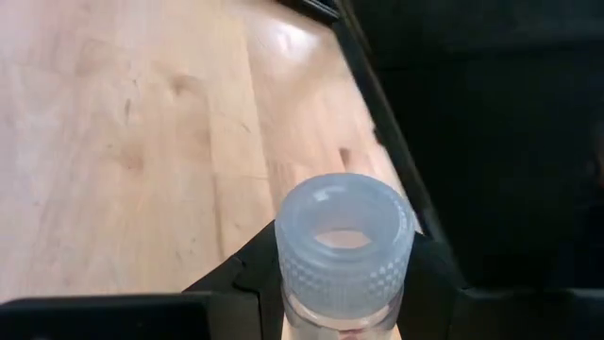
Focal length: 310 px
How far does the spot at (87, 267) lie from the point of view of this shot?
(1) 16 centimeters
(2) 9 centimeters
(1) 16 centimeters
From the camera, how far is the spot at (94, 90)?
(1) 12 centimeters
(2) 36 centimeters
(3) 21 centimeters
(3) 21 centimeters
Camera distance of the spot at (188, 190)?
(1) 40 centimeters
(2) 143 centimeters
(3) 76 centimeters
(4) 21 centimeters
(4) 21 centimeters
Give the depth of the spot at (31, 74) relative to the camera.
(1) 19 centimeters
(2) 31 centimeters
(1) 19 centimeters
